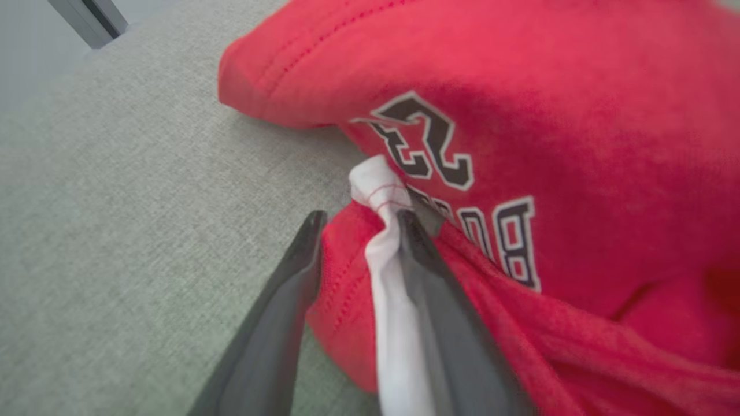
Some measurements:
- Give the 3D distance separating the spot at (152, 308) and the spot at (122, 289). I need it in mm.
- 15 millimeters
- distance from the spot at (601, 341) to the spot at (203, 300) in mm?
- Estimated: 118 millimeters.
- In this image, is the spot at (122, 289) over 70 millimeters away from the camera?
- yes
- Work out which of the spot at (203, 300) and the spot at (601, 341) is closer to the camera.
- The spot at (601, 341) is nearer the lens.
- Give me the range from the camera to the spot at (126, 229). I need it in mm.
- Looks like 106 millimeters.
- Taking depth into account, what's the distance between the spot at (126, 229) and the spot at (184, 197) in mm?
- It comes to 24 millimeters.
- What margin of depth does the spot at (152, 308) have over the spot at (452, 286) in mm?
- The spot at (152, 308) is 21 millimeters farther back.
